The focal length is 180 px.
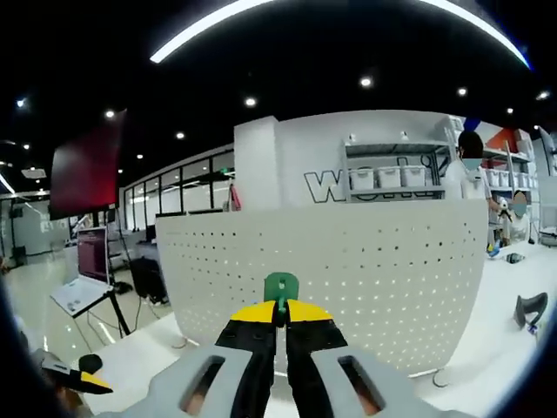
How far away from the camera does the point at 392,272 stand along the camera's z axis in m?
0.223

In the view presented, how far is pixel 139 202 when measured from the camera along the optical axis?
188.75 inches

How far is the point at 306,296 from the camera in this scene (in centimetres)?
27.1

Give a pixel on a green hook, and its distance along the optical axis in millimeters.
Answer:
[281,285], 120 millimeters

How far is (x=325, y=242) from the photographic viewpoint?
0.838ft

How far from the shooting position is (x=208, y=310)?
0.353m

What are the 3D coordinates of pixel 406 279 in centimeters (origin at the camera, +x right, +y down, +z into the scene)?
(18.6, 9.4, 21.4)

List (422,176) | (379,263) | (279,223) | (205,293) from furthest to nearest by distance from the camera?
(422,176) > (205,293) > (279,223) > (379,263)

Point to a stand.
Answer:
[79,292]

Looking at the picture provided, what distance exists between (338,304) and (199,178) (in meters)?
4.274

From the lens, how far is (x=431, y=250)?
19.9 cm

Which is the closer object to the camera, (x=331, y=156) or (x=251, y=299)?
(x=251, y=299)

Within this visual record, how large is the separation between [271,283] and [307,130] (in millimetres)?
2894

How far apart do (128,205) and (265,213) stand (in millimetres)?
7133

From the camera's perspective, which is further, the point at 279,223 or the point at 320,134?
the point at 320,134

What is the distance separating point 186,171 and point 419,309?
4820 millimetres

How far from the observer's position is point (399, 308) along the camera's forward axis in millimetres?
218

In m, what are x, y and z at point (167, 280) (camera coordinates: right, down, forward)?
(-0.307, 0.177, 0.404)

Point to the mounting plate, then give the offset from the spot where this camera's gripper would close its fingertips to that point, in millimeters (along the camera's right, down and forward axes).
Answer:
(365, 262), offset (109, 12, 109)

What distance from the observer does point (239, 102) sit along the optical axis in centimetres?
258.2
